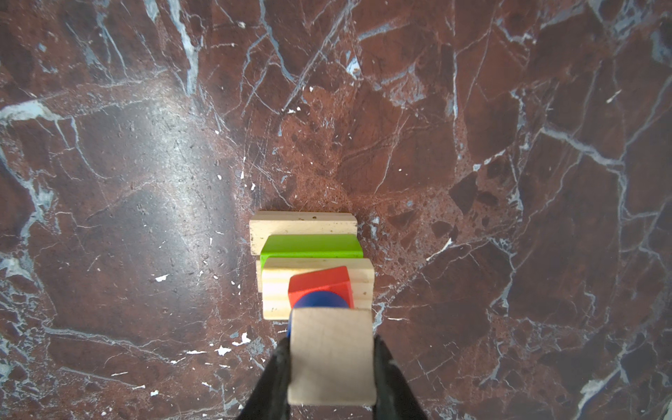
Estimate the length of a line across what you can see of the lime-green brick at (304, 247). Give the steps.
Real size ≈ 6.0 cm
Opposite edges: (261, 252), (358, 241)
Size in pixels = √((358 − 261)² + (252 − 241)²) = 98 px
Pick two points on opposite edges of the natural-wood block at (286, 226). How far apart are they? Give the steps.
Real size ≈ 7.4 cm
Opposite edges: (250, 234), (351, 213)
Size in pixels = √((351 − 250)² + (234 − 213)²) = 103 px
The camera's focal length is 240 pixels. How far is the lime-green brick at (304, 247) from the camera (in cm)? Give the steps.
Distance = focal length × real size / size in pixels = 240 × 6.0 / 98 = 14.7 cm
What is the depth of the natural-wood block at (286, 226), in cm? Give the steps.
Distance = focal length × real size / size in pixels = 240 × 7.4 / 103 = 17.2 cm
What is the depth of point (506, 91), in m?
0.18
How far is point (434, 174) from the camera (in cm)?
19.0
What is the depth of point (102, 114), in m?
0.17
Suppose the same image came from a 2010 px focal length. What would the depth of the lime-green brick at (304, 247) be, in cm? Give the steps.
Distance = focal length × real size / size in pixels = 2010 × 6.0 / 98 = 123.1 cm
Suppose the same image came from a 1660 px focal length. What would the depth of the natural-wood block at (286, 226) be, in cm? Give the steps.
Distance = focal length × real size / size in pixels = 1660 × 7.4 / 103 = 119.3 cm
